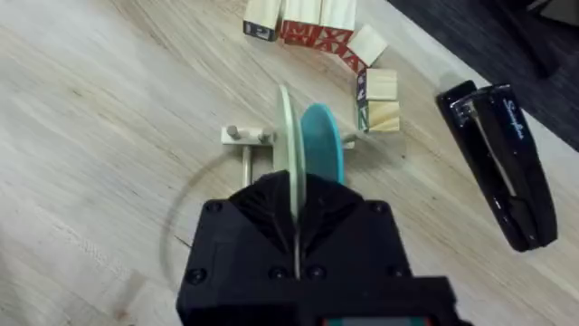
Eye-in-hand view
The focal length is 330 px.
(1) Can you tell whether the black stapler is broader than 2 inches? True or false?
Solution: True.
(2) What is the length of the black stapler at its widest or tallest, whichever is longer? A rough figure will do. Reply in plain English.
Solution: The actual length of the black stapler is close to 7 inches.
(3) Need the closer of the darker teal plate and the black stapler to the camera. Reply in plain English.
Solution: Weighing the darker teal plate against the black stapler for camera distance, the nearer is the darker teal plate.
